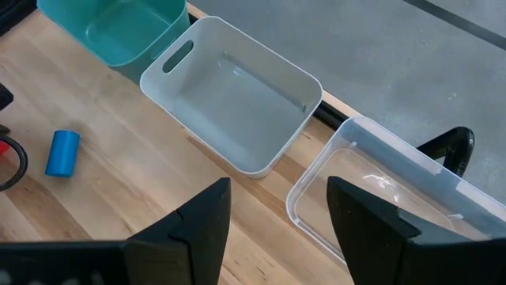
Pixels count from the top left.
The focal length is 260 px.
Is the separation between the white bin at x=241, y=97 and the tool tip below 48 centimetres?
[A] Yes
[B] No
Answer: A
